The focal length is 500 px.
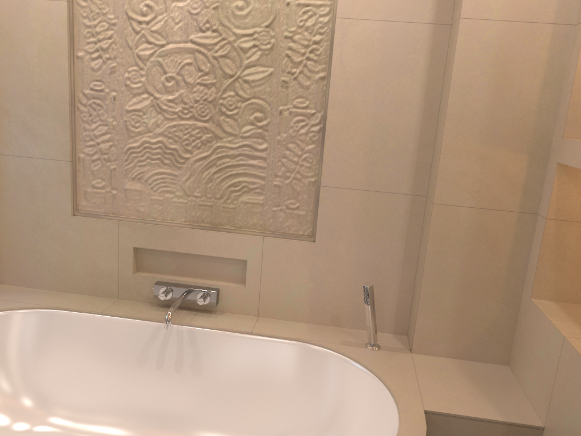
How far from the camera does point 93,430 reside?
200 cm

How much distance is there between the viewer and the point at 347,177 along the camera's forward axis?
201cm

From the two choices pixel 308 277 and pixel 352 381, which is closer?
pixel 352 381

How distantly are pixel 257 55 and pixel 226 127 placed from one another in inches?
12.2

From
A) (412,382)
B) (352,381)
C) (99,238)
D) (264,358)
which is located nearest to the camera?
(412,382)

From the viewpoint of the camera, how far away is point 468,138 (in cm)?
178

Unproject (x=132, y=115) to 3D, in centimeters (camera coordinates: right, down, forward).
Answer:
(-66, -43, 209)

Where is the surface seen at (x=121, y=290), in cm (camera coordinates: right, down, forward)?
(-75, 32, 225)

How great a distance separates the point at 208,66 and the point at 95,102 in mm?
510

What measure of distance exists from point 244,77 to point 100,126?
652 millimetres

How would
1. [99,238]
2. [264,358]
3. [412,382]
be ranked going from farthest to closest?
[99,238]
[264,358]
[412,382]

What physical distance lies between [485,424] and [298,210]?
1.03 m

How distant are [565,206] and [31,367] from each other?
215cm

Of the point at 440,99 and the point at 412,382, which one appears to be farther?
the point at 440,99

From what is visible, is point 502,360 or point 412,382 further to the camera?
point 502,360

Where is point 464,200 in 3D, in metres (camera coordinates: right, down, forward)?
(0.63, -0.06, 1.82)

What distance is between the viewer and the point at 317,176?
2.05 m

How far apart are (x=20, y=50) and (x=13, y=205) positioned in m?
0.66

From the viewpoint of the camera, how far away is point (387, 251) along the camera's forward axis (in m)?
2.05

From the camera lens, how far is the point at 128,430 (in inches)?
78.5

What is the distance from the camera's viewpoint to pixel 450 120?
5.81 feet

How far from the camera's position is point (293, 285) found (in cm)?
214

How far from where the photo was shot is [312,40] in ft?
6.36
